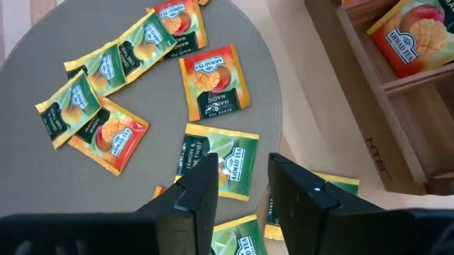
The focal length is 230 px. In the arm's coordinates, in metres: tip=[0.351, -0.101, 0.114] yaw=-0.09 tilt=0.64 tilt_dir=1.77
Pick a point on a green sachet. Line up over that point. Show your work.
Green sachet: pixel (237, 164)
Spot straight below the gripper: (263, 176)
Gap right in the image ≈ -0.023 m
Gap up in the image ≈ 0.012 m
Image right, in the arm's axes = (cos(yaw), sin(yaw)) = (cos(-0.09), sin(-0.09)) = (0.996, -0.090)
Image up, in the arm's axes = (-sin(yaw), cos(yaw)) = (0.090, 0.996)
Move = gap right × image right + gap up × image up = -0.023 × (0.996, -0.090) + 0.012 × (0.090, 0.996) = (-0.022, 0.014) m
Target = tip + move = (0.351, -0.101) + (-0.022, 0.014) = (0.329, -0.087) m
Length of the move = √((-0.022)² + 0.014²) = 0.026 m
Lined up already (within 0.02 m)? 0.026 ≥ 0.02, so no
